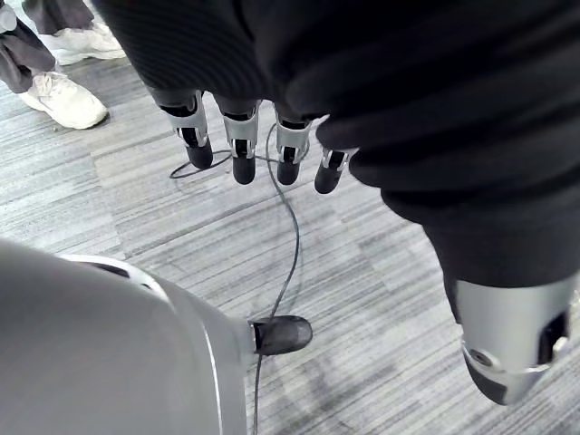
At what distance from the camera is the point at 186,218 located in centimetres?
61.1

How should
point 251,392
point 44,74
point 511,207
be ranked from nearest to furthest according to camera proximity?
point 511,207
point 251,392
point 44,74

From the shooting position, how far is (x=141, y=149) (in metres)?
0.681

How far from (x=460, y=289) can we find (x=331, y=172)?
0.385 ft

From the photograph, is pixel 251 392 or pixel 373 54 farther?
pixel 251 392

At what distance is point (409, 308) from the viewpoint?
1.837 ft

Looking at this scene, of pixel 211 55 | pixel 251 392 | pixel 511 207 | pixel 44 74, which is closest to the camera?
pixel 211 55

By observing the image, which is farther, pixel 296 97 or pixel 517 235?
pixel 517 235

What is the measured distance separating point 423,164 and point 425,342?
0.539m

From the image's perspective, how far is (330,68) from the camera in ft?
0.302

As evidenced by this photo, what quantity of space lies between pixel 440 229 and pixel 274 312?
0.466 meters

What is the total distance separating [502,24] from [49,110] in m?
0.956

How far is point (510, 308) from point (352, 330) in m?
0.426

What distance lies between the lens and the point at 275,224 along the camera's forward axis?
2.045 ft

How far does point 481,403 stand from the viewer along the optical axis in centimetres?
49.9

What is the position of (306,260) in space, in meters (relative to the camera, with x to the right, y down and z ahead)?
(0.020, 0.077, 0.592)

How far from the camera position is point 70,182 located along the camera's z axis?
2.064 feet

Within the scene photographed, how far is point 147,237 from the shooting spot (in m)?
0.584

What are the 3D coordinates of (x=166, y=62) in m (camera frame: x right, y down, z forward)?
(-0.041, -0.051, 0.085)

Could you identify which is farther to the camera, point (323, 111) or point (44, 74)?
point (44, 74)

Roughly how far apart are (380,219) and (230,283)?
1.201ft

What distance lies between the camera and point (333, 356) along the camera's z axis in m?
0.519

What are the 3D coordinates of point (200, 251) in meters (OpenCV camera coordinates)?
(-0.207, 0.056, 0.583)
